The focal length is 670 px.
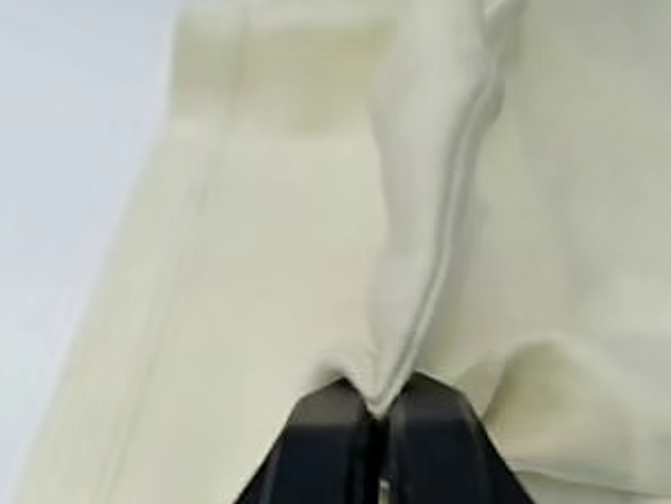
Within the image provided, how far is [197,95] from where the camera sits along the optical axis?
22.8cm

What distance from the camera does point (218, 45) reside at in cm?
23.6

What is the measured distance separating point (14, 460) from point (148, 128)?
0.108 m

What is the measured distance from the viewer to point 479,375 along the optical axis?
0.343 feet

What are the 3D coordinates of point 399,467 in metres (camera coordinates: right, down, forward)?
(0.006, 0.022, 0.068)

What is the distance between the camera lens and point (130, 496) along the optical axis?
5.72 inches

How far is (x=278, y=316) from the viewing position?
17.3 cm

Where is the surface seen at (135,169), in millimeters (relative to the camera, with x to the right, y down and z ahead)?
(-57, -23, 218)

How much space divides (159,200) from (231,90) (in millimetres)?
46

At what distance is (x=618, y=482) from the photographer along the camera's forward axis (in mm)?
101

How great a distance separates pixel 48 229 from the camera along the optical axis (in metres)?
0.210

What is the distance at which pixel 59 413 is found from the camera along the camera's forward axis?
0.548 feet

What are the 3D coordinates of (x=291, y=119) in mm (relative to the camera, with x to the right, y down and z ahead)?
(-12, -39, 221)

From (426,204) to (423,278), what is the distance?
0.52 inches

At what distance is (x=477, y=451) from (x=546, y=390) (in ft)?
0.137

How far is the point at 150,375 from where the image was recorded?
0.540ft
